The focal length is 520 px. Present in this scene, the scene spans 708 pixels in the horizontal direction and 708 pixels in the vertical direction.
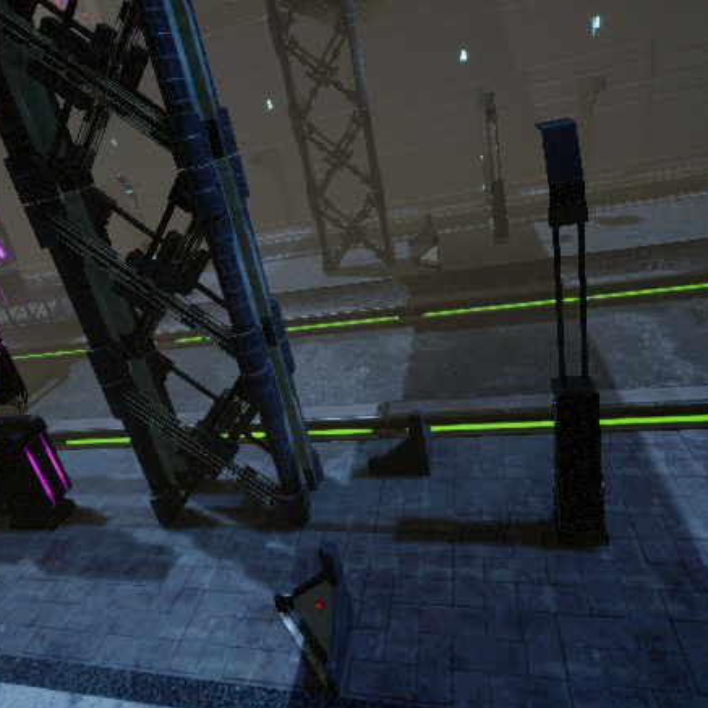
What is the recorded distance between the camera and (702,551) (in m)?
7.42

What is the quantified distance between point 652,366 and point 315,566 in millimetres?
9878

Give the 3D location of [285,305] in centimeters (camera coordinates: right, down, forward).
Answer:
(-282, -201, 2068)

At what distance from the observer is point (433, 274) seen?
1933 centimetres

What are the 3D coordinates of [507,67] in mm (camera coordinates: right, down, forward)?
(8351, -15839, 28358)

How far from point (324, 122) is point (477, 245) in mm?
15373

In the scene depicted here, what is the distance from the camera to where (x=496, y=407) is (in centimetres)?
1173

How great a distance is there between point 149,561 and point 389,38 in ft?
97.0

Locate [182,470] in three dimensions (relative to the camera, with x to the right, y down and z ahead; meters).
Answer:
(-3.40, 2.26, 10.05)

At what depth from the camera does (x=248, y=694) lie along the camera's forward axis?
21.7 ft

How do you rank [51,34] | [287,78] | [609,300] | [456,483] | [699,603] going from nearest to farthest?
[51,34] < [699,603] < [456,483] < [609,300] < [287,78]

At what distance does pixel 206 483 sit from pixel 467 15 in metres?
28.3

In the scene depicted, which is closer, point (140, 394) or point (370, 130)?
point (140, 394)

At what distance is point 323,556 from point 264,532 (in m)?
2.63

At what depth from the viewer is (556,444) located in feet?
23.5

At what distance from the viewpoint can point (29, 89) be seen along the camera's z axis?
23.0 ft

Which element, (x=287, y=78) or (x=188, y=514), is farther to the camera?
(x=287, y=78)

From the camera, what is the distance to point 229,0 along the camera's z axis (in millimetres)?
29044

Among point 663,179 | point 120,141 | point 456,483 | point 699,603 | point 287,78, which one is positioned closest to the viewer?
point 699,603

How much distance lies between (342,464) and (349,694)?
4.32m

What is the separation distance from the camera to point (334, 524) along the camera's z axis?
29.3 ft

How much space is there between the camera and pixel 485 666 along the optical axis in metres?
6.51

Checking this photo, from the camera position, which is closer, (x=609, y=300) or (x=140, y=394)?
(x=140, y=394)
